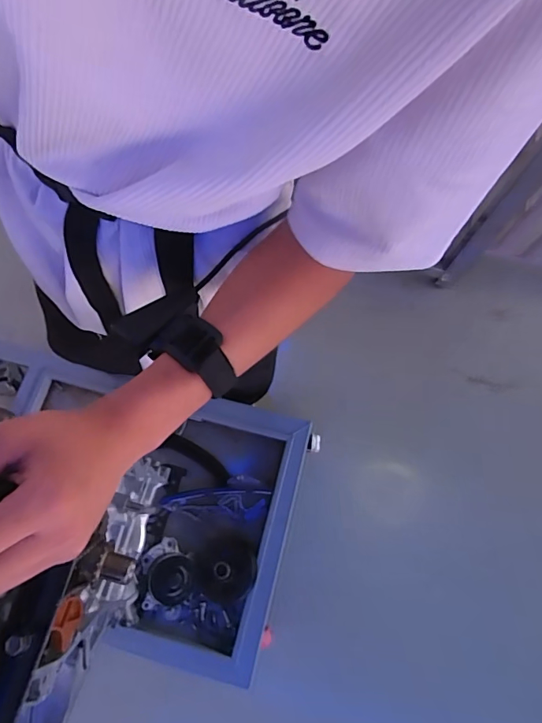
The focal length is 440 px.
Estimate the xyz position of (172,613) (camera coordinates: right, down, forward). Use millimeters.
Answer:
(-225, 578, 1016)

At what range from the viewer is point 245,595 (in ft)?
3.286

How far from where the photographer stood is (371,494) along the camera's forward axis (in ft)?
4.928

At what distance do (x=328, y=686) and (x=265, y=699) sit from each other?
0.272 metres

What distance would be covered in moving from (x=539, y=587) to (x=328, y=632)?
2.946 ft

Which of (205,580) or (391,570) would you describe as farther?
(391,570)

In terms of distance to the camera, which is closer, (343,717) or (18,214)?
(18,214)

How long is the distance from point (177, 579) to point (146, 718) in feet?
3.610

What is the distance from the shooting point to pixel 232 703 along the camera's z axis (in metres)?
1.677

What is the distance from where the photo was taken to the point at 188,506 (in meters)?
1.091

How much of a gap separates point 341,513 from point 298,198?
4.848 feet

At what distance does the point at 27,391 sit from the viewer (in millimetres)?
1136

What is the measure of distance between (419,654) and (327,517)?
525mm

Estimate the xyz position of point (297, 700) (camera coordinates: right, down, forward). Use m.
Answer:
(0.096, 1.232, 1.607)

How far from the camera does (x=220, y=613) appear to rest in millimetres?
1009

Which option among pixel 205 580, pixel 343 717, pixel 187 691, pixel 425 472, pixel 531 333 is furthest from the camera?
pixel 187 691

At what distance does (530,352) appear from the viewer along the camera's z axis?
3.864 ft

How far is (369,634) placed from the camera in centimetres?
149.2

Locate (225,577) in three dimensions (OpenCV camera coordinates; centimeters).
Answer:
(-10.1, 48.1, 98.5)

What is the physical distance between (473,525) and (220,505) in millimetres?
663

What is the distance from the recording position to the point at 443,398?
4.399ft

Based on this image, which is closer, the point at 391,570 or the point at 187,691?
the point at 391,570

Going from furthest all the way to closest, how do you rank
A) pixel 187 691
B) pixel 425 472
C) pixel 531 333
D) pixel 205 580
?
pixel 187 691 > pixel 425 472 > pixel 531 333 > pixel 205 580
